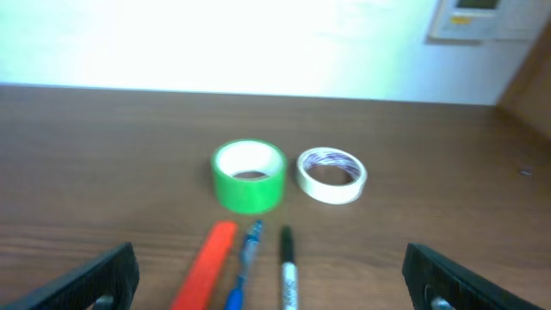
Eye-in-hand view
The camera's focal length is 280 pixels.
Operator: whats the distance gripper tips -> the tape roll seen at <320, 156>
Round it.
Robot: Roughly 0.34 m.
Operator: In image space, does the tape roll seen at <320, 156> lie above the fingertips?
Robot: Yes.
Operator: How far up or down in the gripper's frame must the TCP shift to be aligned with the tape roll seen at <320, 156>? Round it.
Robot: Down by 0.11 m.
